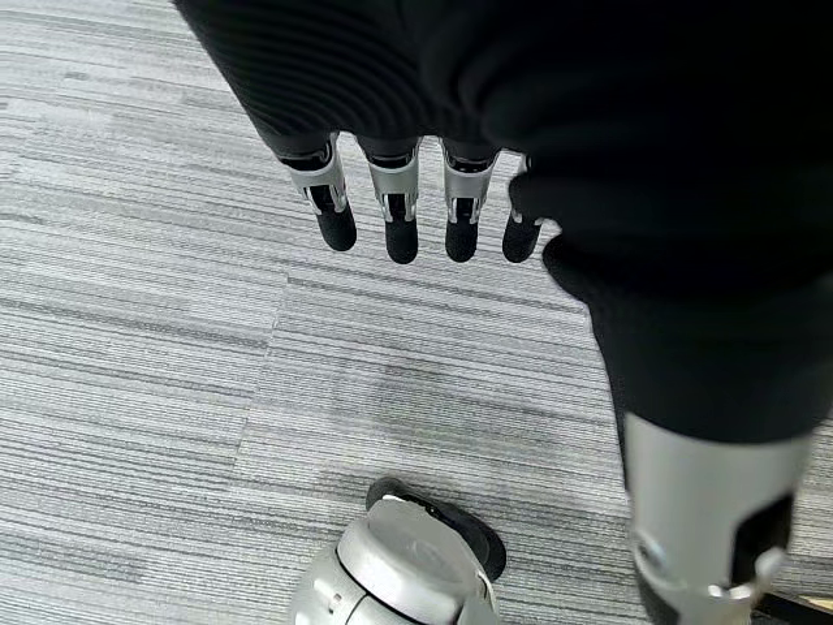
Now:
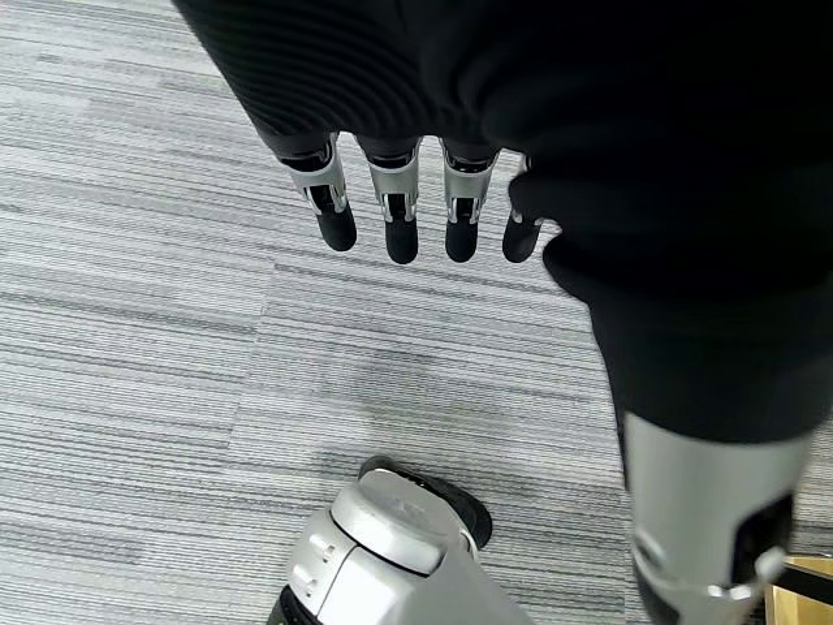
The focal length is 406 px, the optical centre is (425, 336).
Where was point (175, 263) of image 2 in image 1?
[189, 276]
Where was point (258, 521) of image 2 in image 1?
[262, 542]
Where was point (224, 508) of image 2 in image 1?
[228, 527]
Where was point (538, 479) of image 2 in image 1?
[555, 508]
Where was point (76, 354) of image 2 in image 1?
[88, 365]
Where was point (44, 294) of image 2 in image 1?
[61, 305]
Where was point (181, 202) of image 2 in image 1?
[198, 215]
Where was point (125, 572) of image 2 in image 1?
[127, 590]
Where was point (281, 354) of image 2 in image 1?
[291, 369]
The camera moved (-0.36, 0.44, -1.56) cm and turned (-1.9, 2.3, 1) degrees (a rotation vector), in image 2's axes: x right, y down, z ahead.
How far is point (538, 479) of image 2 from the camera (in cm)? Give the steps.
In image 1: (555, 508)
Lens distortion: small
Without the rotation = (555, 508) rotated by (1.9, -2.3, -1) degrees = (538, 488)
Shift in y = 488 − 479 = 9 px, too small to triangulate
Depth ≈ 52.1 cm
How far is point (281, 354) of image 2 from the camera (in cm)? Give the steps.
In image 1: (291, 369)
Lens distortion: small
Without the rotation = (291, 369) rotated by (1.9, -2.3, -1) degrees = (273, 358)
Shift in x = 273 − 281 = -8 px, too small to triangulate
Depth ≈ 53.2 cm
